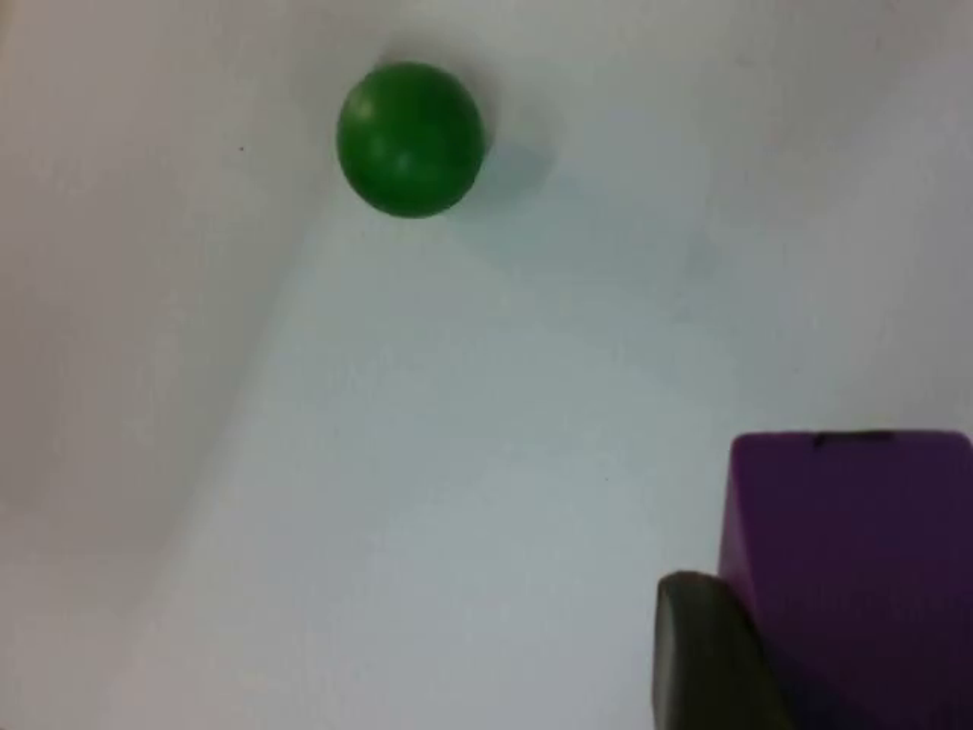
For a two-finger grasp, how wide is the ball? 43 mm.
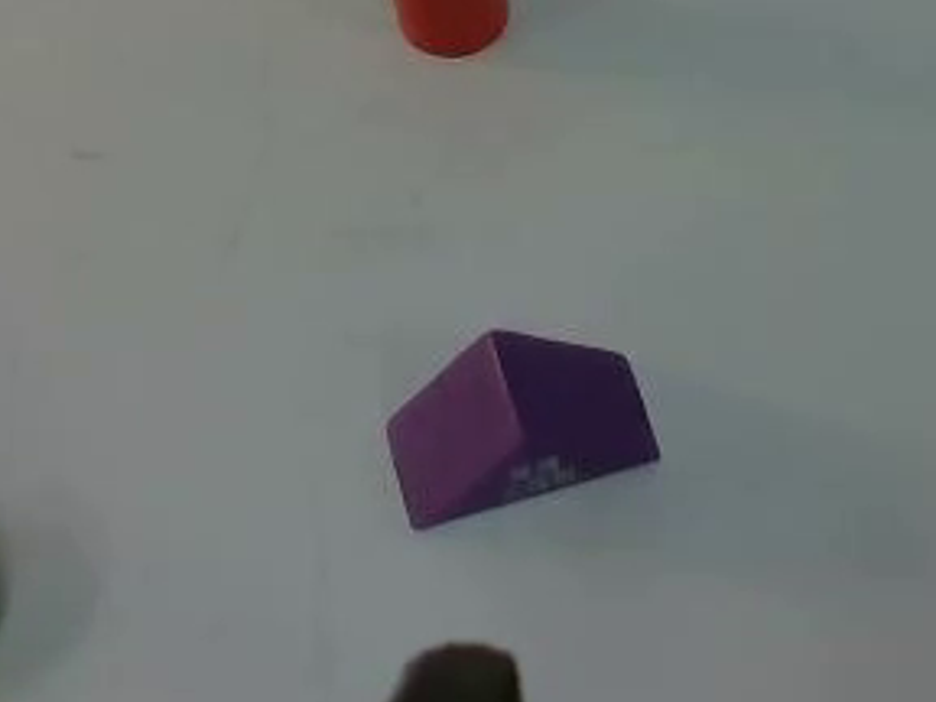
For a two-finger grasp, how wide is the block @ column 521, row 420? 37 mm.
